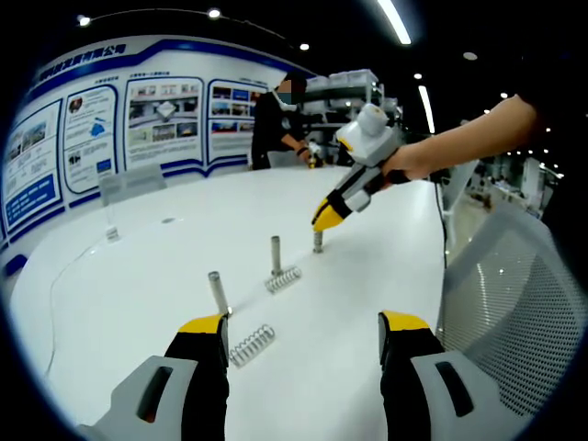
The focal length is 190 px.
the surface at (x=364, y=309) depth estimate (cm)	20.8
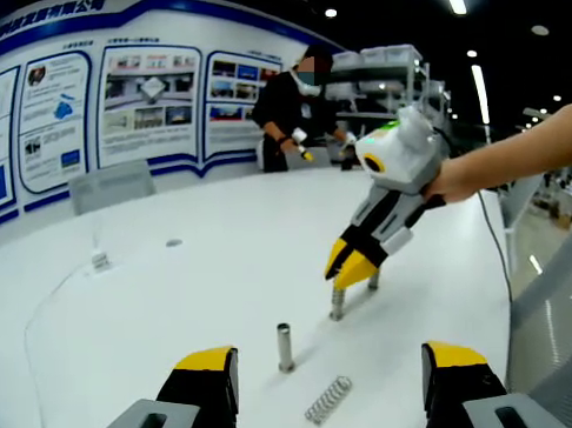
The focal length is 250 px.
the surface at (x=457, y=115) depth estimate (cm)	363.1
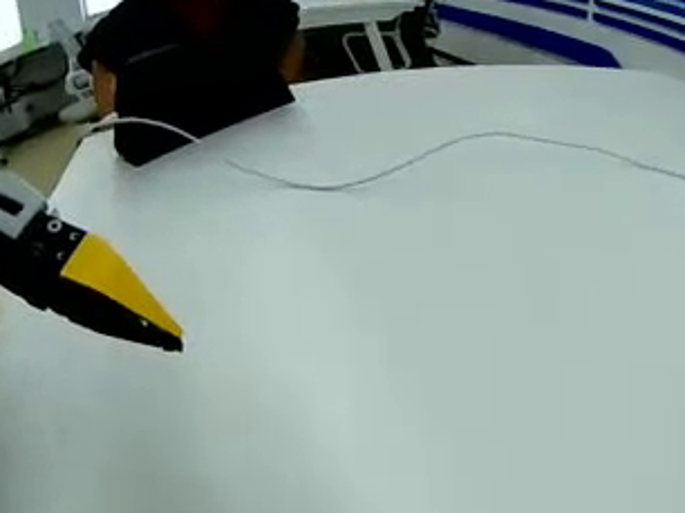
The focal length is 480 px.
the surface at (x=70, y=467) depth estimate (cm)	18.4
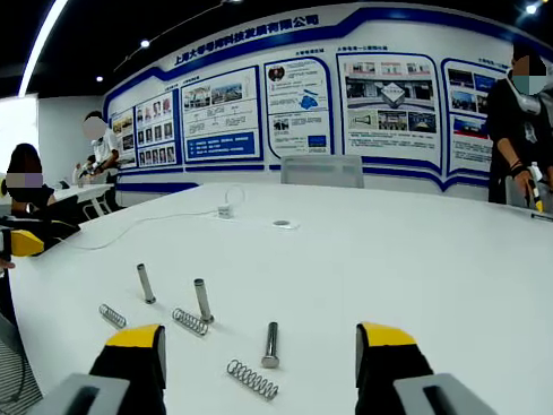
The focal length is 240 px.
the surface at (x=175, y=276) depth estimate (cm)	35.7
